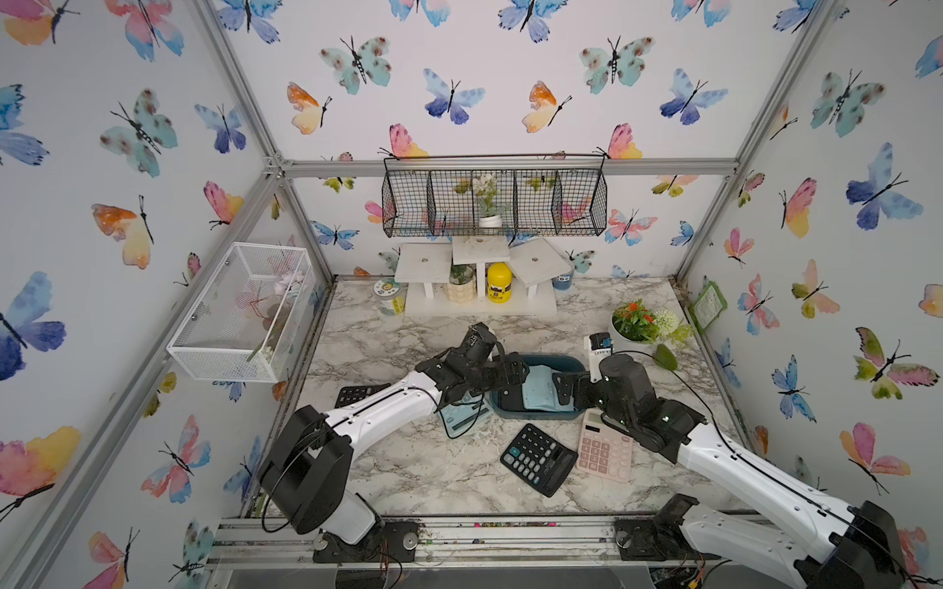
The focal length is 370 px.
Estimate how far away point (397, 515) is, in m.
0.790
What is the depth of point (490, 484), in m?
0.830
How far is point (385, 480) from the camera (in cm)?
83.7
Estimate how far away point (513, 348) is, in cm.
106.2
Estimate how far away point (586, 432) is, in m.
0.880
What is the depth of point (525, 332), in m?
1.100
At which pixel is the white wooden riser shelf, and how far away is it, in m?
(430, 298), 1.154 m
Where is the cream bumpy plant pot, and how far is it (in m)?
(462, 283), 1.124 m
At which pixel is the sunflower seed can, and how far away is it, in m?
(390, 294), 1.077 m
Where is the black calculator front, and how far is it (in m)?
(540, 460), 0.834 m
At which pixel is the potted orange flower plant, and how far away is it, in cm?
(660, 326), 91.9 cm
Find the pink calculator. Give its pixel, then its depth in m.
(603, 450), 0.856 m
